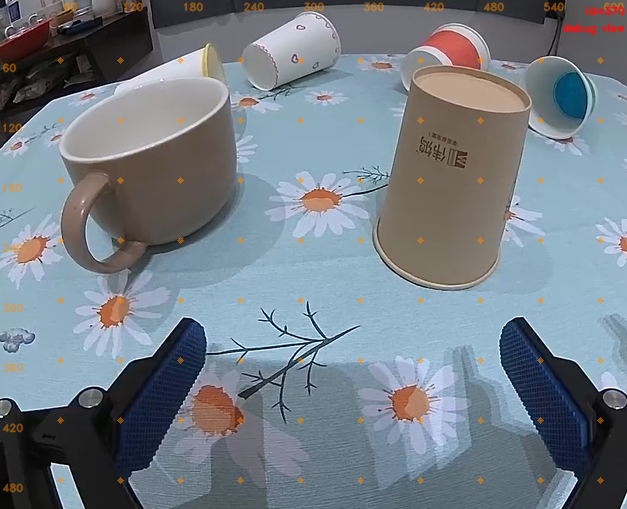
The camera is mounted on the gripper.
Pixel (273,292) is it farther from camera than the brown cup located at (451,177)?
yes
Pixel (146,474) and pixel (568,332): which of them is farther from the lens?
pixel (568,332)
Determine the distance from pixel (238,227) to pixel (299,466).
0.132 m
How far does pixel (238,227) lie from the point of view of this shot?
0.205 m
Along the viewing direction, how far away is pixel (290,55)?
0.327 m
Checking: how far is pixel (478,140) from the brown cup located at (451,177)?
0.019 m
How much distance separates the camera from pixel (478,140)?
0.118 m
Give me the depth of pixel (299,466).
0.115 m
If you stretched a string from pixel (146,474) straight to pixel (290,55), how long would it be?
0.357 m
